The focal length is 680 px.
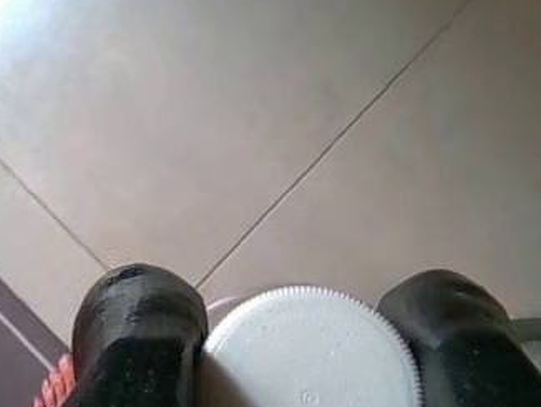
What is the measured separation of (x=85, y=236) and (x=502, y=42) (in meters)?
0.456

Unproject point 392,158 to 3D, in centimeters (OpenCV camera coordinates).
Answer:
(11.8, -4.2, 66.4)

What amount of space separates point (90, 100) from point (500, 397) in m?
0.688

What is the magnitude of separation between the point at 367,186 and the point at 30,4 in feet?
1.312

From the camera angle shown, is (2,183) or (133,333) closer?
(133,333)

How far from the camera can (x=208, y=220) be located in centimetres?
68.7

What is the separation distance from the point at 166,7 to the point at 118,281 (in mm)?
643

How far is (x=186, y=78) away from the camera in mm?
693

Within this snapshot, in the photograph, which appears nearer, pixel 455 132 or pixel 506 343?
pixel 506 343

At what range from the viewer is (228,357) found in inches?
3.05

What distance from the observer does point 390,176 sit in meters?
0.662

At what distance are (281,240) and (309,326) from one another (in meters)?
0.595

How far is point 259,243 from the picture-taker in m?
0.678

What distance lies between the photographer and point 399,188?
66.0 cm

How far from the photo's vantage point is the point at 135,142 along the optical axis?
699mm

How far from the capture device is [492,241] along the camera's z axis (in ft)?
2.104

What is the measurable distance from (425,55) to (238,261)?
0.270 m

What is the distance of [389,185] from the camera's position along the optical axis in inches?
26.06

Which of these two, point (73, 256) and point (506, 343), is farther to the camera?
point (73, 256)

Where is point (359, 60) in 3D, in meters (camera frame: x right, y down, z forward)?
(0.086, -0.137, 0.673)

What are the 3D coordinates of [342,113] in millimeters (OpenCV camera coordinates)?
(71, -86, 672)
